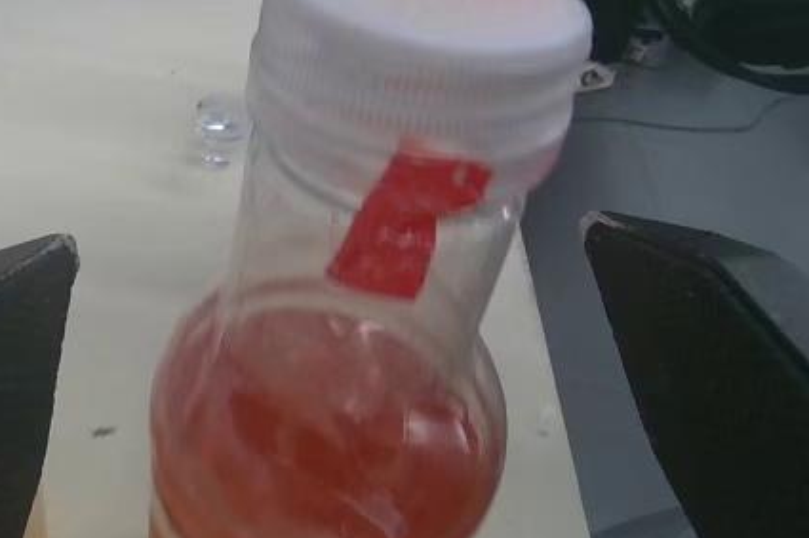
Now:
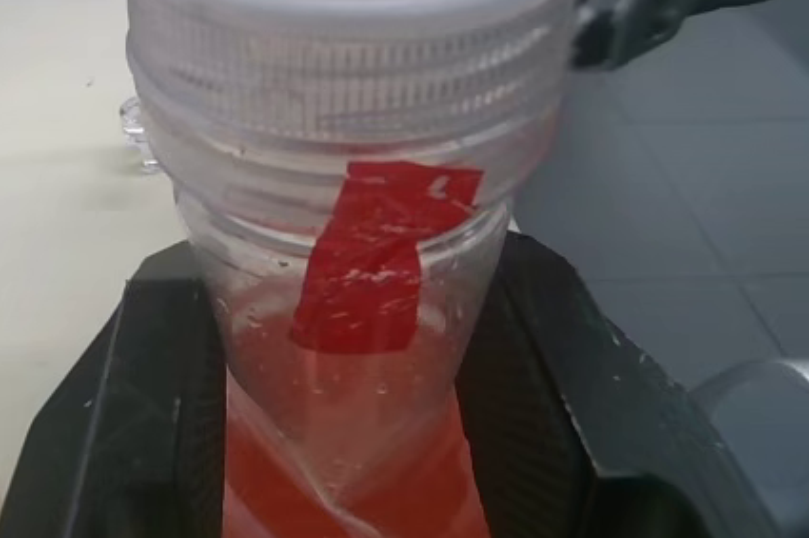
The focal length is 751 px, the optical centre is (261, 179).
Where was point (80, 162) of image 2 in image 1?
[149, 142]
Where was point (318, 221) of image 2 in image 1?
moved
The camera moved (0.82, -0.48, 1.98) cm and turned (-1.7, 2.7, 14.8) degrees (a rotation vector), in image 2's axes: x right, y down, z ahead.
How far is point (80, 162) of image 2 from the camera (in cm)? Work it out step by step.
Same point in image 1: (149, 142)
Lens distortion: small
Without the rotation = (149, 142) rotated by (1.7, -2.7, -14.8) degrees = (104, 154)
Disparity in x = 104 - 80 = 24 px
Pixels from centre = 104 - 261 = -157 px
Depth = (focal length × move right - pixels from centre × move ahead) / disparity = (751 × 0.82 - (-157) × 1.98) / 24 = (615.82 - (-310.86)) / 24 = 926.68 / 24 = 38.6 cm
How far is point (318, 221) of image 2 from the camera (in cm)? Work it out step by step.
Same point in image 1: it moved, so can't triangulate
Depth ≈ 5.7 cm
